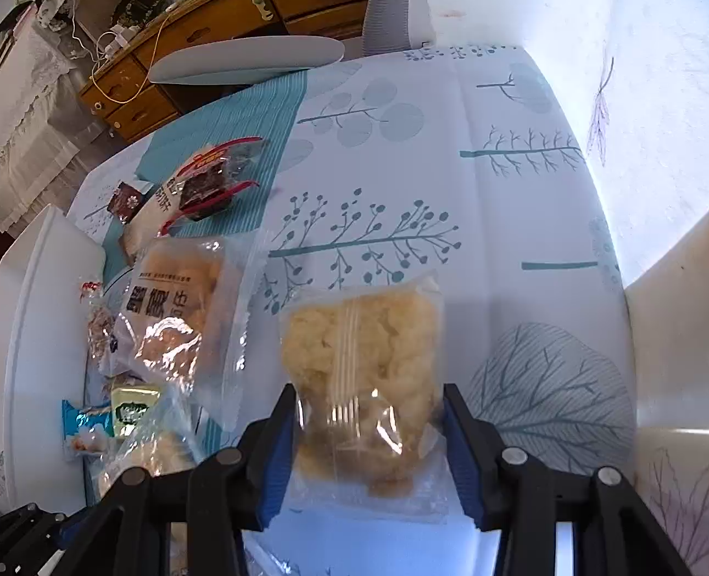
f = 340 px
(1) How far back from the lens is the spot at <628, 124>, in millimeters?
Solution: 109 millimeters
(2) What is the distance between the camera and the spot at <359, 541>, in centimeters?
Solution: 13.1 centimeters
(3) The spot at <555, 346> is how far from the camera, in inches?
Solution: 5.5 inches
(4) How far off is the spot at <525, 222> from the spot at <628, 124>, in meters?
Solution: 0.084 meters
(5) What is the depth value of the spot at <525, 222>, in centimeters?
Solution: 16.9 centimeters
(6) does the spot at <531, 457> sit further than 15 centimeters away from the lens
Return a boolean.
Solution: false
